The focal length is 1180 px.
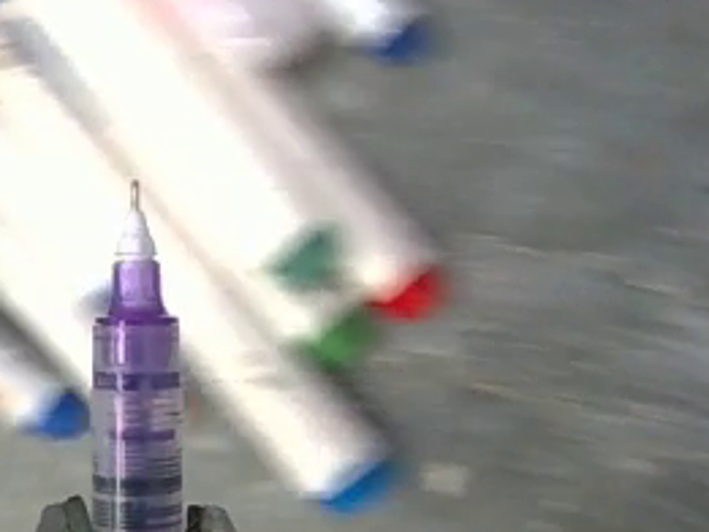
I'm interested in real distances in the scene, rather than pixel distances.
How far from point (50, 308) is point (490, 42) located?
92 mm

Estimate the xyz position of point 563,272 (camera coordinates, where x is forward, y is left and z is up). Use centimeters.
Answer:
(20.9, -3.5, -0.2)

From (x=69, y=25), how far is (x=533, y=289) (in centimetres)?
9.3

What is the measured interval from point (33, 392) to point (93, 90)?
5.8 cm

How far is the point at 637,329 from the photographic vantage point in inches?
8.18

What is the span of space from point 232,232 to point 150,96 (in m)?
0.03

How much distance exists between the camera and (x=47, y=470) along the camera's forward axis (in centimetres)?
23.0

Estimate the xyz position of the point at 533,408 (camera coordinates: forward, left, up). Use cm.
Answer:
(21.2, -3.1, -2.5)

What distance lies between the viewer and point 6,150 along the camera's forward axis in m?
0.22

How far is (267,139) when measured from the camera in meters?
0.20

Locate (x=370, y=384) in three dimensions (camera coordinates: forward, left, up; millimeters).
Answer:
(217, -2, -22)

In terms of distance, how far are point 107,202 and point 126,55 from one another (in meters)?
0.03

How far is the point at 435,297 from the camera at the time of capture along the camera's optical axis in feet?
0.70

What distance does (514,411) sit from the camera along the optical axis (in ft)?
0.70

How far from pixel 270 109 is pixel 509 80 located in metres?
0.04

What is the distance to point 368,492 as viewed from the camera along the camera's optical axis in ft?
0.70

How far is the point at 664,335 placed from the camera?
0.21 meters

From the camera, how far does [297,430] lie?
20.7 cm
